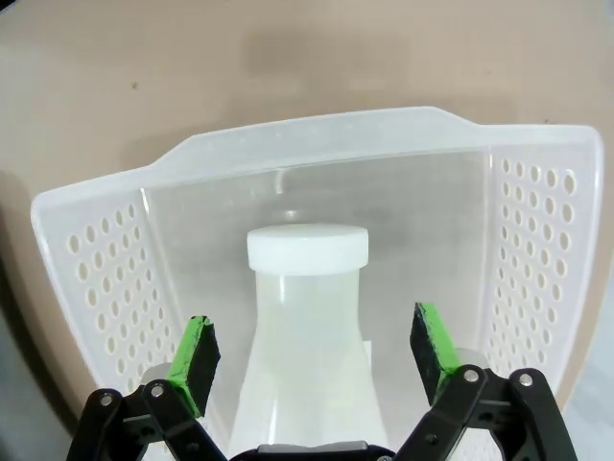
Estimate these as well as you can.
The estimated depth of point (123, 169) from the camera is 0.171m.
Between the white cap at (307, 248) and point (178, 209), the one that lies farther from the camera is point (178, 209).
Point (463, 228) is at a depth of 0.181m.
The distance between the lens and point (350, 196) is 0.176m.
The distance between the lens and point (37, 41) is 0.143m.
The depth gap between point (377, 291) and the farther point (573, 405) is 0.043m.
